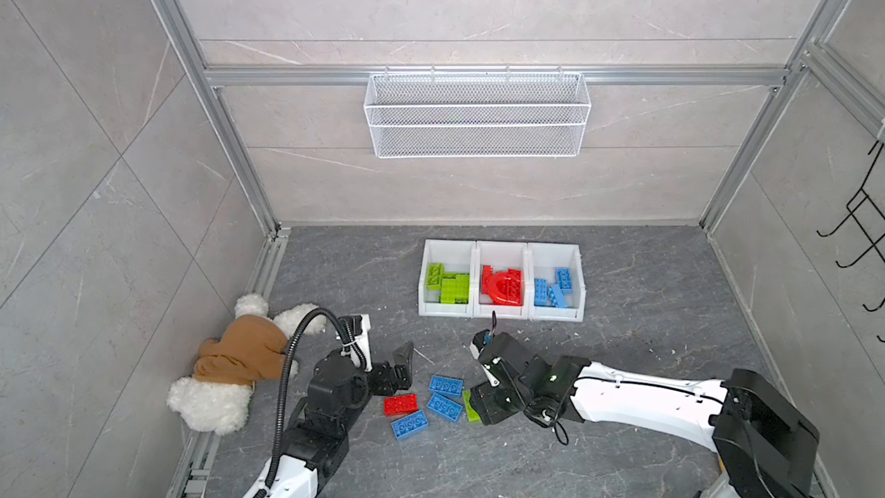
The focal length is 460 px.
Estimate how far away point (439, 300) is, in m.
1.045
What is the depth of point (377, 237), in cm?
120.7
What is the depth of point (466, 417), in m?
0.894
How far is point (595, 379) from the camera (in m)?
0.561
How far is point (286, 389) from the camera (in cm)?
58.4
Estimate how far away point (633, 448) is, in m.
0.862
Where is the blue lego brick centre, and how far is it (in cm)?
(440, 405), 89.2 cm
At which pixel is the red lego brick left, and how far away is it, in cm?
(394, 405), 89.3 cm
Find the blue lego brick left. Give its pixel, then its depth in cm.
(403, 428), 87.2 cm
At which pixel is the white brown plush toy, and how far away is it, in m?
(244, 357), 0.887 m
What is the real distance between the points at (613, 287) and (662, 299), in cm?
11.4
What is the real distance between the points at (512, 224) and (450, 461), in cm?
63.7
